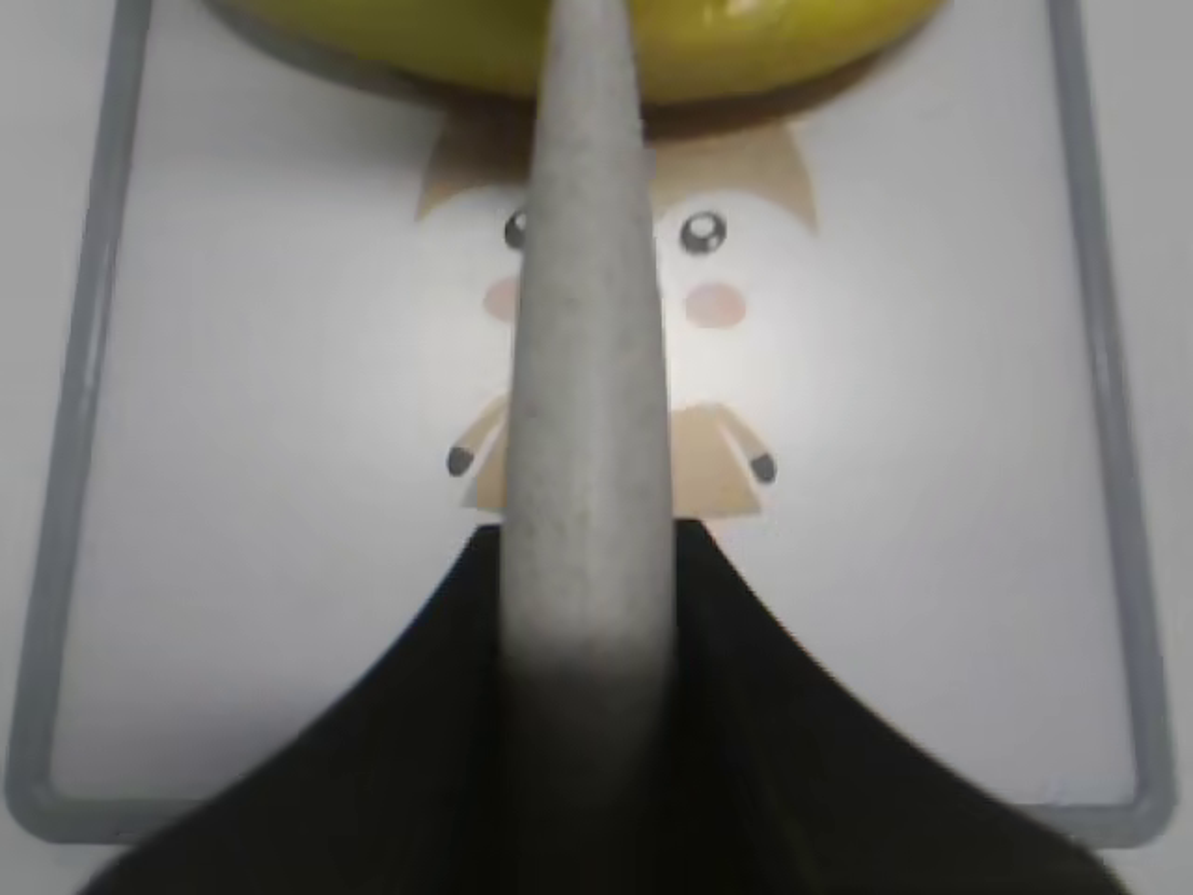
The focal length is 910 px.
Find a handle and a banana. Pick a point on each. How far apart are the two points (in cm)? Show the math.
Handle: at (593, 373), depth ~ 9.6 cm
Banana: at (450, 38), depth ~ 18.7 cm
Gap in the image plane ~ 7.8 cm
Depth gap = 18.7 - 9.6 = 9.1 cm
Straight-line distance = sqrt(gap in the image plane**2 + depth gap**2) = sqrt(7.8**2 + 9.1**2) = 12.0 cm
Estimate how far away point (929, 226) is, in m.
0.203
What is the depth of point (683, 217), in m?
0.204
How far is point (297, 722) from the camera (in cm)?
18.2
